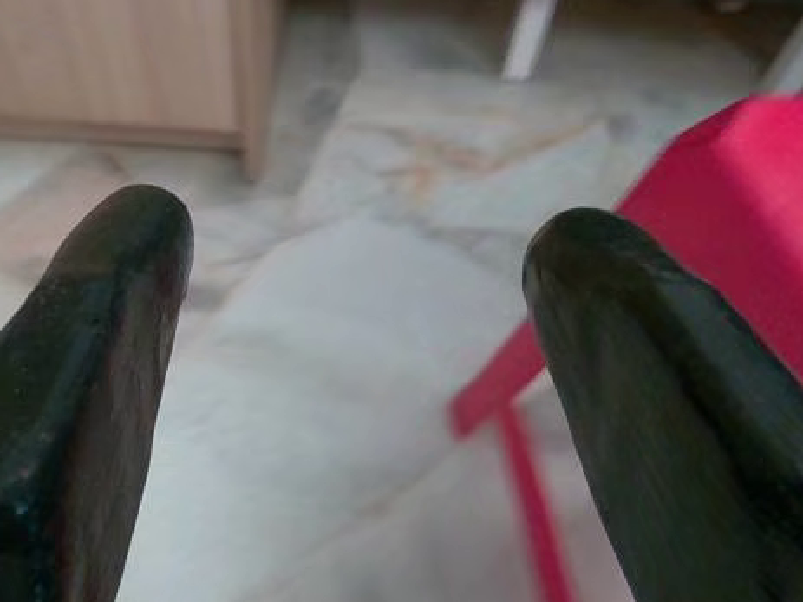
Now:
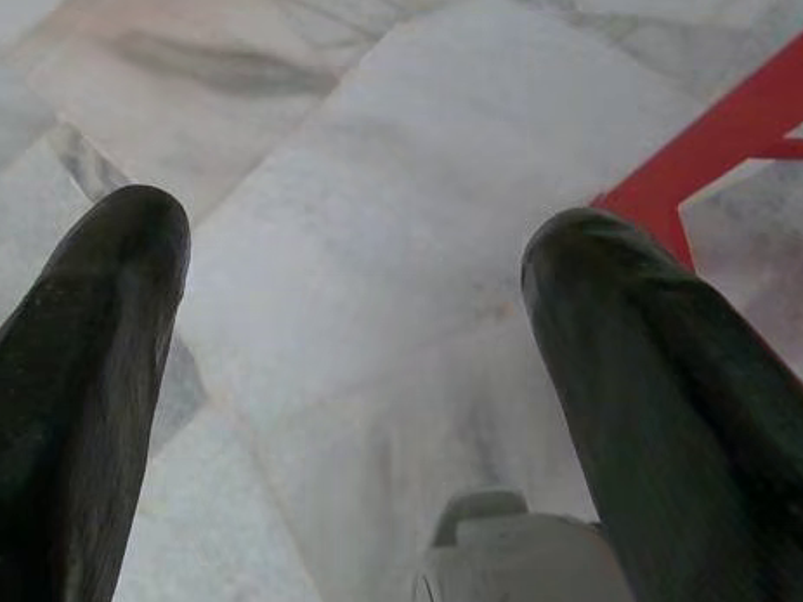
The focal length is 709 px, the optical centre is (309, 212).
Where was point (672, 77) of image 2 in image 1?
[512, 280]
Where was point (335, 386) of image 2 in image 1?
[230, 596]
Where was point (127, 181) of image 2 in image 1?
hidden
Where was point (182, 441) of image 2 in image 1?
out of view
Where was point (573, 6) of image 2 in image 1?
[426, 223]
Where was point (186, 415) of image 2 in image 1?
out of view
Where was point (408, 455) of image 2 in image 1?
out of view
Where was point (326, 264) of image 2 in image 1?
[219, 472]
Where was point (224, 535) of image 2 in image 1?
out of view
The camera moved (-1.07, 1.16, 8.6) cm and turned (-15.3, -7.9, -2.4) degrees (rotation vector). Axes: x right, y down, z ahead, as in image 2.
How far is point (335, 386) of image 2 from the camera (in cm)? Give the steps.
Match in image 1: (230, 596)
Lens distortion: small
Corrected for the turn = (230, 596) rotated by (15.3, 7.9, 2.4) degrees = (321, 375)
Parallax in x = 321 - 335 = -14 px
Pixels from centre = 321 - 309 = 12 px
Depth = (focal length * move right - pixels from centre * move ahead) / parallax = (709 * (-1.07) - 12 * 8.6) / (-14) = (-758.63 - 103.2) / (-14) = -861.83 / (-14) = 61.6 cm
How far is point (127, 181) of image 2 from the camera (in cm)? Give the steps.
Match in image 1: hidden, so can't triangulate
Depth by eye ≈ 70.6 cm
